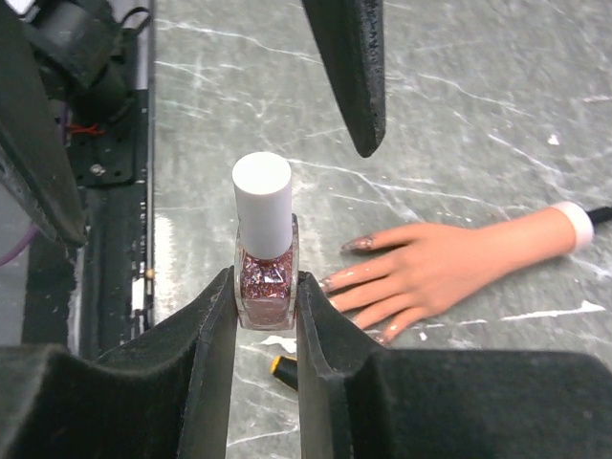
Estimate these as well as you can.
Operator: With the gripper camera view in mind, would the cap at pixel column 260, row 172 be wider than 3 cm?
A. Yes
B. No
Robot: B.
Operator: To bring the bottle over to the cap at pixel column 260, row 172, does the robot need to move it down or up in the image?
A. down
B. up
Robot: B.
